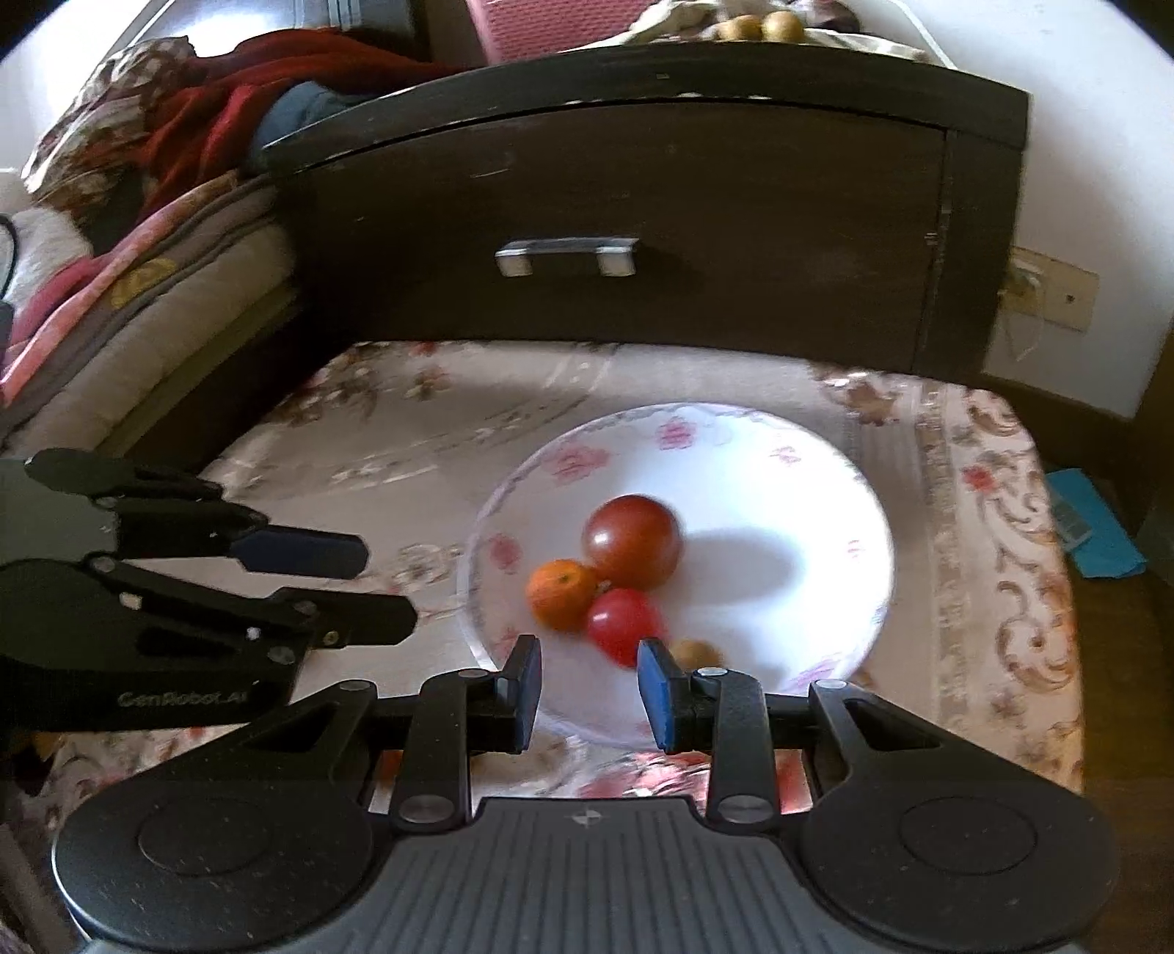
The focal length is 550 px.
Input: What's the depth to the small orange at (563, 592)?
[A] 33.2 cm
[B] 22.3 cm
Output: [B]
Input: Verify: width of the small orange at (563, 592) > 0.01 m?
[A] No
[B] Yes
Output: [B]
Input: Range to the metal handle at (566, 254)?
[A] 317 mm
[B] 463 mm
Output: [A]
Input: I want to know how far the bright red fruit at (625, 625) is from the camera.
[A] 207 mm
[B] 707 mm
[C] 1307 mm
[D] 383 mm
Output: [A]
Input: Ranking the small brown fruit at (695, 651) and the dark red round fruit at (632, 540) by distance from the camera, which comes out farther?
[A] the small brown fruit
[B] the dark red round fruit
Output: [B]
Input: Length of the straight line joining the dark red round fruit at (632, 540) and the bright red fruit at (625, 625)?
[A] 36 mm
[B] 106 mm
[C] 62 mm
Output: [A]
